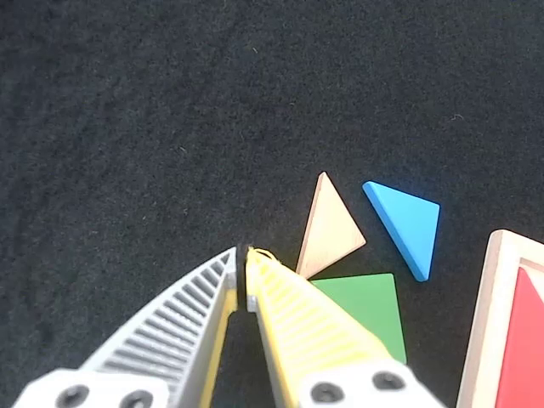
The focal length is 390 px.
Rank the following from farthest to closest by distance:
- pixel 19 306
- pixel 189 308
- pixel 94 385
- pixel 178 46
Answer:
pixel 178 46, pixel 19 306, pixel 189 308, pixel 94 385

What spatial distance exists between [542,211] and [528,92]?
6.2 centimetres

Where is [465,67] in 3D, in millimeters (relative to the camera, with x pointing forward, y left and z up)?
(194, -101, 66)

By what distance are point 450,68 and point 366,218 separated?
9.1cm

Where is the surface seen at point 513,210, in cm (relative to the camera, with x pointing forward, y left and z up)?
(18.1, -11.7, -0.5)

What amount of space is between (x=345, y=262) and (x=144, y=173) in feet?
0.30

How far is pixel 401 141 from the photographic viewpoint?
18.0cm

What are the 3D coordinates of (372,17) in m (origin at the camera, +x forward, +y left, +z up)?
(0.193, -0.055, 0.090)

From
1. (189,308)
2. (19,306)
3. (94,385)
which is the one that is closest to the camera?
(94,385)

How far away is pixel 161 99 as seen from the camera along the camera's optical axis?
0.550ft

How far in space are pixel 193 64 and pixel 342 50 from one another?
0.07 metres

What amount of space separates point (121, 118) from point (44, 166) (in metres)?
0.04

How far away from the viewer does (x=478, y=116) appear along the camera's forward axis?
0.19 metres

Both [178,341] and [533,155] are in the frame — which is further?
[533,155]

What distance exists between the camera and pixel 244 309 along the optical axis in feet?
0.50

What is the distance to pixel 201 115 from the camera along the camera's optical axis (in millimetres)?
169

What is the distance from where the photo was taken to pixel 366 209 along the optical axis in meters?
0.17

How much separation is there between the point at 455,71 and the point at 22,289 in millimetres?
214

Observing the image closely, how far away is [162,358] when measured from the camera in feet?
0.27

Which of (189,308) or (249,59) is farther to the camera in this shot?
(249,59)

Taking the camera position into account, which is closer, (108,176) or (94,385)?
(94,385)

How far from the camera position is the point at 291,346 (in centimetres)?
9.0

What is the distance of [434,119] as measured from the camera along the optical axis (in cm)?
18.5
